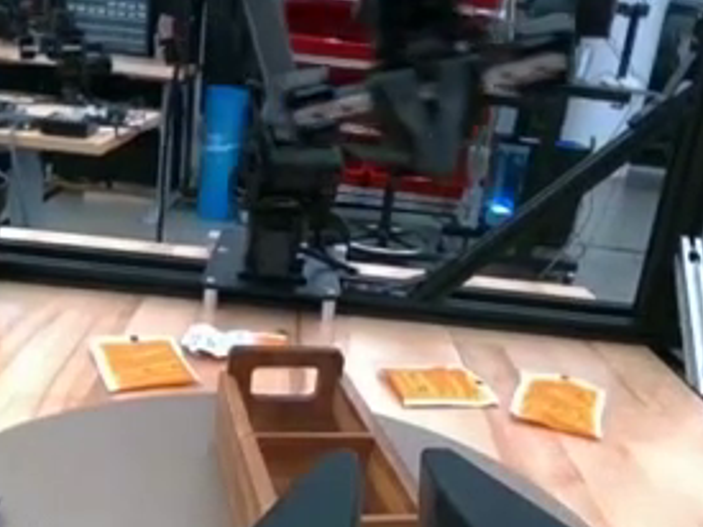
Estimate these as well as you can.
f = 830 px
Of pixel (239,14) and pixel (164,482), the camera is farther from pixel (239,14).
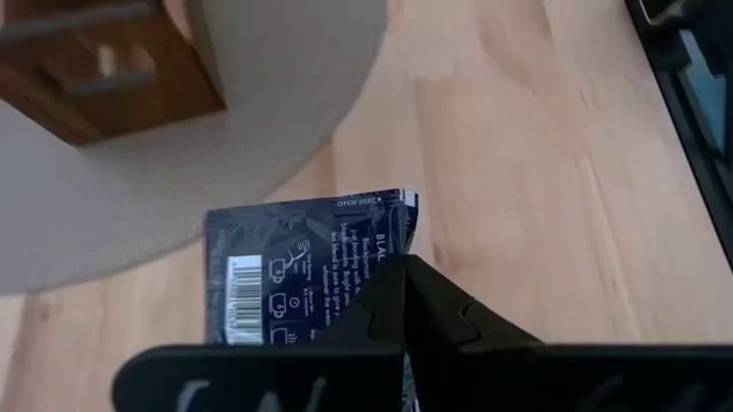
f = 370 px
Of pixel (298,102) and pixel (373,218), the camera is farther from pixel (298,102).
